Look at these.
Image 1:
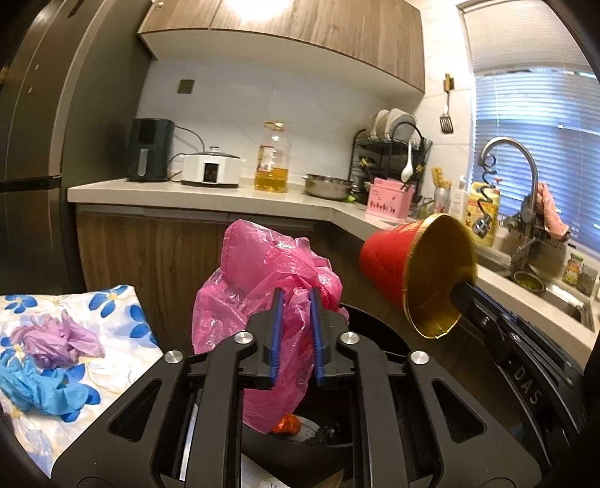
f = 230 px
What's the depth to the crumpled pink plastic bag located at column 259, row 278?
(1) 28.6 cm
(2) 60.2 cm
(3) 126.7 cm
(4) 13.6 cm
(4) 13.6 cm

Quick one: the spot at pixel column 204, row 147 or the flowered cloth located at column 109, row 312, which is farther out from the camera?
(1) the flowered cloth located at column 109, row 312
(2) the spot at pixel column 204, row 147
(2) the spot at pixel column 204, row 147

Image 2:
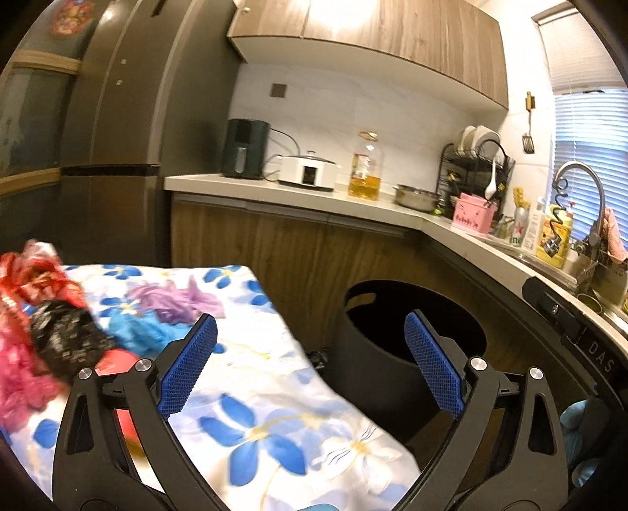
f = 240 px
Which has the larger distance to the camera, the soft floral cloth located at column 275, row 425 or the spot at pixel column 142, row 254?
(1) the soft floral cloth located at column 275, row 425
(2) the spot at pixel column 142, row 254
(2) the spot at pixel column 142, row 254

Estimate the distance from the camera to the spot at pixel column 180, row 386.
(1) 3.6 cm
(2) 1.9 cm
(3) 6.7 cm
(3) 6.7 cm

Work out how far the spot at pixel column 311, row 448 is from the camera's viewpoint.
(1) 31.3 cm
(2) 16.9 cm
(2) 16.9 cm

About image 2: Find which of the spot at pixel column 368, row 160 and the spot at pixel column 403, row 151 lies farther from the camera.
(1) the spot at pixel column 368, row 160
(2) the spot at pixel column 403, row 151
(2) the spot at pixel column 403, row 151

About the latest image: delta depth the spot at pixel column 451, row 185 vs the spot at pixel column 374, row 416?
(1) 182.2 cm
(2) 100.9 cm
(2) 100.9 cm

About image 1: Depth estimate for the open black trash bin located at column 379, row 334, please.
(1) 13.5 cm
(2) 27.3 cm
(2) 27.3 cm

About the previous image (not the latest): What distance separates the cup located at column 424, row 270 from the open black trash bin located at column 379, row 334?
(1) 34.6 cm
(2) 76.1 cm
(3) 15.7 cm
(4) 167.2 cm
(3) 15.7 cm

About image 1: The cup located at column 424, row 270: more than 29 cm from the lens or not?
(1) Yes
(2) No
(2) No

